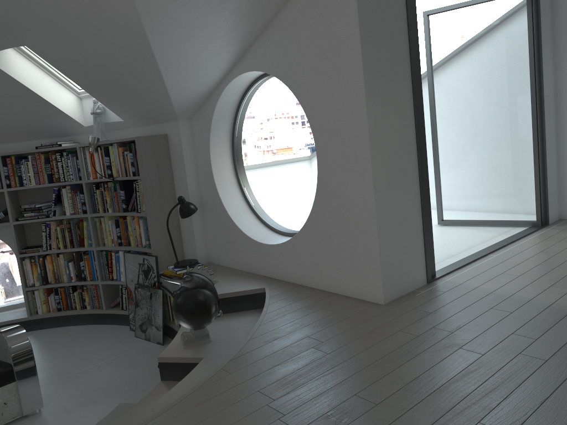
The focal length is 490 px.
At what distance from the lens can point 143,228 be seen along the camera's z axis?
513 centimetres

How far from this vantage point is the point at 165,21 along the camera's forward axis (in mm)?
3255

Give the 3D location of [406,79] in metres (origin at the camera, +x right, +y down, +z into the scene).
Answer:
(0.87, -0.83, 3.46)

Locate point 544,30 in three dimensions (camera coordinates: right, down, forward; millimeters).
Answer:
(2591, -1662, 4880)

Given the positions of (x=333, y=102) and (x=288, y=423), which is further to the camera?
(x=333, y=102)

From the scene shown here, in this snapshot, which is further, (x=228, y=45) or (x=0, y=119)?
(x=0, y=119)

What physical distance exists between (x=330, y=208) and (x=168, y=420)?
187 cm

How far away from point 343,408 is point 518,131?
25588mm

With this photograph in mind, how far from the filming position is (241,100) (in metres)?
4.63

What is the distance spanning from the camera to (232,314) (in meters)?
3.99

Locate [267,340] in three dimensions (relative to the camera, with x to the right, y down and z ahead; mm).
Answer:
(-96, 869, 2996)

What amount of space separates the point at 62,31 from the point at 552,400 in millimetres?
3880

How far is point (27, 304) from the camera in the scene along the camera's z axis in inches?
221

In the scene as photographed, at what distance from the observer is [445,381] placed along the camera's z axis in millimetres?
2305

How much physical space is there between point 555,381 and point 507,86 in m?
25.3

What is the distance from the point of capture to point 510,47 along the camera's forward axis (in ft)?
79.6

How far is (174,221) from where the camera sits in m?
5.11

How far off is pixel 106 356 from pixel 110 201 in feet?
5.35

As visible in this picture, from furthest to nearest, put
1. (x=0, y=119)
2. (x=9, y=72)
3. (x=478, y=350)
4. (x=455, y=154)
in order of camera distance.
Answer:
(x=455, y=154), (x=0, y=119), (x=9, y=72), (x=478, y=350)

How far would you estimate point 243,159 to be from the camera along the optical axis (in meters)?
32.3

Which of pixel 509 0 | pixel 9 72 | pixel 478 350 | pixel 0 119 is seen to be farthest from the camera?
pixel 509 0

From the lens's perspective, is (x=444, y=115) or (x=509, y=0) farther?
(x=509, y=0)

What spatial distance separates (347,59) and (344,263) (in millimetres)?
1437
